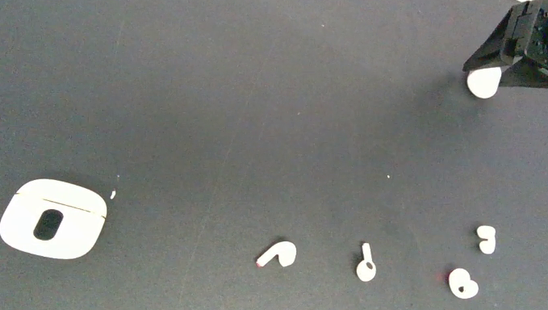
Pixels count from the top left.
Could you estimate how far pixel (420, 60) is from the camera? Give it in mm.
Answer:
Pixel (420, 60) has a depth from the camera of 433 mm.
Could you estimate how far pixel (474, 5) is from the camera? Give it in mm.
Answer:
Pixel (474, 5) has a depth from the camera of 533 mm.
Could you estimate how far pixel (243, 270) is from the camera? Give it in mm.
Answer:
Pixel (243, 270) has a depth from the camera of 267 mm.
Could you estimate how far pixel (547, 45) is from the camera? Give it in mm.
Answer:
Pixel (547, 45) has a depth from the camera of 345 mm.
Could you estimate how far pixel (84, 54) is from the camera? Give it in mm.
Answer:
Pixel (84, 54) has a depth from the camera of 281 mm.
Could you estimate how far pixel (375, 288) is from the camera? Give it in mm.
Answer:
Pixel (375, 288) has a depth from the camera of 301 mm.
